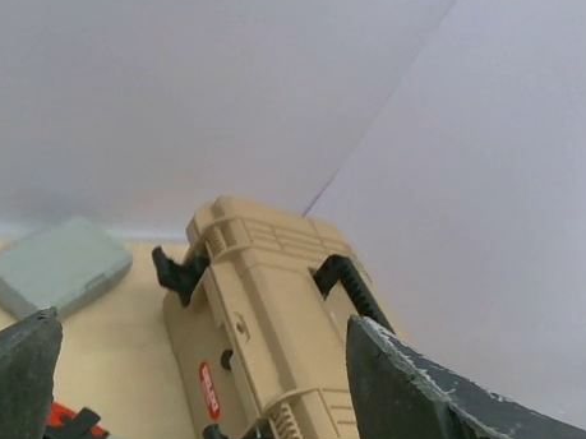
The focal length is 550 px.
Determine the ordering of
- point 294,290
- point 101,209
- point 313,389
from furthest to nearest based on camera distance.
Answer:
point 101,209 > point 294,290 > point 313,389

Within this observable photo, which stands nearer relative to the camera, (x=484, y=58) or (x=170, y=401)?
(x=170, y=401)

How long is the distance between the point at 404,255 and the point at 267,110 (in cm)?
36.7

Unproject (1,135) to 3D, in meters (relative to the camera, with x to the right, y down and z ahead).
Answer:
(-0.377, -0.109, 0.674)

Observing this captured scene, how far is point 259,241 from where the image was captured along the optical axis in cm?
67.5

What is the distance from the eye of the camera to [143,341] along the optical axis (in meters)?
0.743

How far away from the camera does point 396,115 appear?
1.064 metres

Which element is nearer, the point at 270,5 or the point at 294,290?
the point at 294,290

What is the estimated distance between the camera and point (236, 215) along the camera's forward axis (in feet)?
2.288

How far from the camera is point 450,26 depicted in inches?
39.37

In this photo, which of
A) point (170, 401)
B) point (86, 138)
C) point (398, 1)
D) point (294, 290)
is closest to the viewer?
point (294, 290)

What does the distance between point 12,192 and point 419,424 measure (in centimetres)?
77.3

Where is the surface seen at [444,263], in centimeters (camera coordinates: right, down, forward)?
(26.0, 7.7, 98.0)

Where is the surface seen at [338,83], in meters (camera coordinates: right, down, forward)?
(0.077, -0.234, 0.969)

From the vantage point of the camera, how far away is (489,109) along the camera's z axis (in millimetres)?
944

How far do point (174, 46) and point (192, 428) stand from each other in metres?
0.503

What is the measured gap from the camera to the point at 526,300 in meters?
0.886

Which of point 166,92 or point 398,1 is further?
point 398,1

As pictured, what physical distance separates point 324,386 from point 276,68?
524 millimetres

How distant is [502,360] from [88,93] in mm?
744

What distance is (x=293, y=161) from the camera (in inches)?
41.29

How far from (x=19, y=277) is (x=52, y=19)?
0.314 meters

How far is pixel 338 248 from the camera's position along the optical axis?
784 mm
